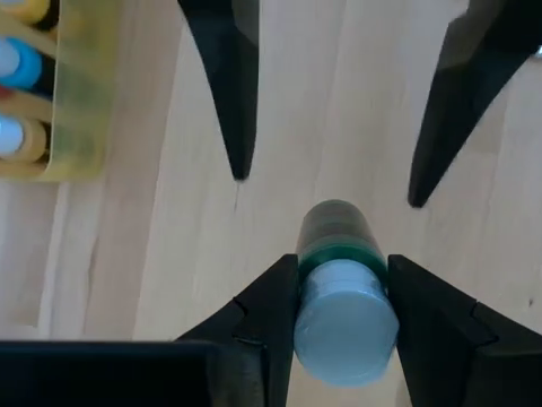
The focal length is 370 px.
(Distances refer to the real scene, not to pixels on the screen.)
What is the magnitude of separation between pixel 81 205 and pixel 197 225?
11.1 centimetres

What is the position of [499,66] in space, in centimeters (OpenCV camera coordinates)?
(6.9, -4.1, 10.3)

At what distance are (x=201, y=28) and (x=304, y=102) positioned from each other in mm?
204

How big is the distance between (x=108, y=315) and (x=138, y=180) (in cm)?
12.5

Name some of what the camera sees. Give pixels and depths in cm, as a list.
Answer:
- pale cap (344, 322): 8.6 cm

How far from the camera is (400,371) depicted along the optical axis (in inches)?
11.41

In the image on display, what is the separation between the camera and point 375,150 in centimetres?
29.7

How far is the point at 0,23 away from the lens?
28.1 cm

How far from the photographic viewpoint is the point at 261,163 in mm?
316

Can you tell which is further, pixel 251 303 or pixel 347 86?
pixel 347 86

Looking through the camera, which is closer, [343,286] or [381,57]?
[343,286]

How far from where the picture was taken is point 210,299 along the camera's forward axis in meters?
0.324

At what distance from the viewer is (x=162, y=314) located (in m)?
0.333

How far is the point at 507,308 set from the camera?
27.3cm

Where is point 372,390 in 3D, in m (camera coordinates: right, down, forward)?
(0.084, 0.156, 0.294)

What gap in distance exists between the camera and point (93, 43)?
31.4 cm

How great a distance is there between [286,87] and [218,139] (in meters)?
0.074

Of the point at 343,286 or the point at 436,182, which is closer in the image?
the point at 343,286
